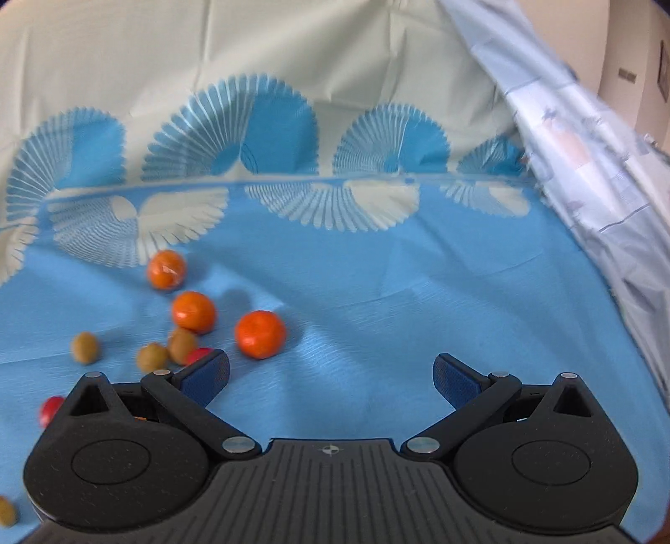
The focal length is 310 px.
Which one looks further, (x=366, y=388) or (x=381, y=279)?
(x=381, y=279)

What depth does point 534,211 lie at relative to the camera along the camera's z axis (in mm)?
500

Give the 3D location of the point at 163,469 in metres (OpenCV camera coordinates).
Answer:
(-0.032, 0.035, 0.045)

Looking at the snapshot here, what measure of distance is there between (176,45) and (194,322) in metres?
0.39

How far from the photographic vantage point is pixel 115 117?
1.041 feet

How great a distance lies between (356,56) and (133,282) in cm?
44.7

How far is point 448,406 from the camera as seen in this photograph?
201 millimetres

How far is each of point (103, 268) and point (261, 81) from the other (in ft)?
1.00

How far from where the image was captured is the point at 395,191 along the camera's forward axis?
463 mm

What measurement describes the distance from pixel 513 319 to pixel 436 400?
0.448 feet

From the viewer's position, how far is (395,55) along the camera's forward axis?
43.2 centimetres

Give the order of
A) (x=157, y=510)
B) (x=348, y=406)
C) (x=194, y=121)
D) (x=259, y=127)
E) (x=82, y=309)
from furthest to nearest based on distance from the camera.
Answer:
(x=259, y=127) → (x=194, y=121) → (x=82, y=309) → (x=348, y=406) → (x=157, y=510)

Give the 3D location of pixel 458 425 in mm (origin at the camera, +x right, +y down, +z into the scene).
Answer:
(30, 34, 64)

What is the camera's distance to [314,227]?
1.204 ft

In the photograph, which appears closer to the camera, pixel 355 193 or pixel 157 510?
pixel 157 510

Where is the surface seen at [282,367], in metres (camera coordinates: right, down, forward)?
(-0.035, 0.061, 0.216)

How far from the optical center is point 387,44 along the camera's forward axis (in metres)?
0.41

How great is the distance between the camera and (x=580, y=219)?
1.455ft

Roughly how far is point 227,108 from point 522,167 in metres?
0.68

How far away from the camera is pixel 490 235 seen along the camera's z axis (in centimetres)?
40.5

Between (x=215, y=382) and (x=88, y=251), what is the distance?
0.989 feet

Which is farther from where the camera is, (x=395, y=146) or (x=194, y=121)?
(x=395, y=146)

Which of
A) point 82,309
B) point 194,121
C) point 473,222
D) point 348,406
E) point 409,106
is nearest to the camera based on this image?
point 348,406
